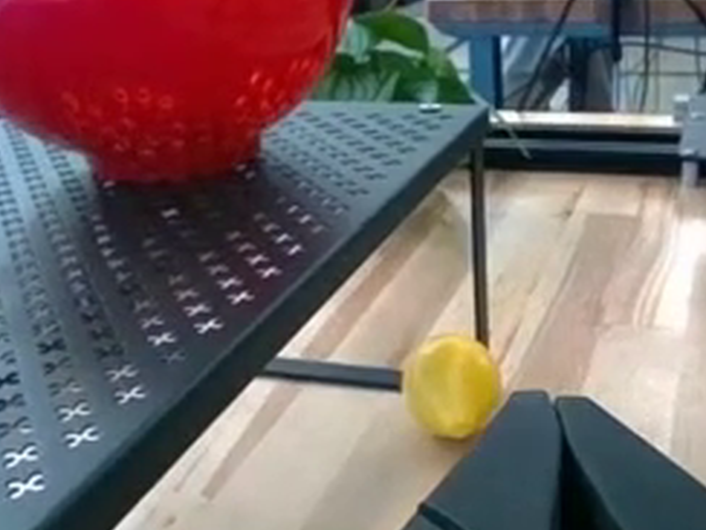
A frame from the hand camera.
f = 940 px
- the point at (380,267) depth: 0.60 m
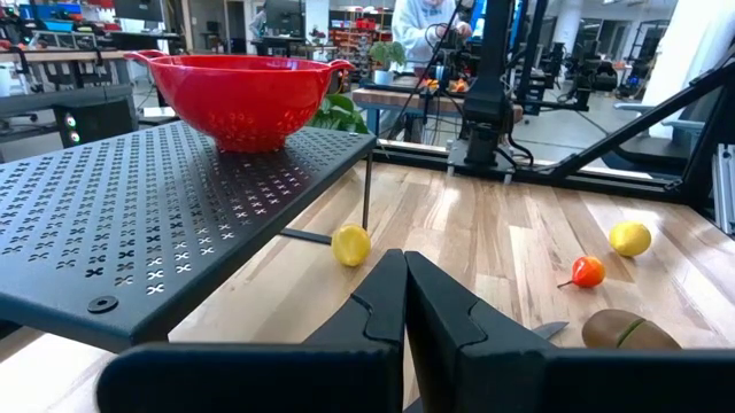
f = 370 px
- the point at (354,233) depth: 0.41 m
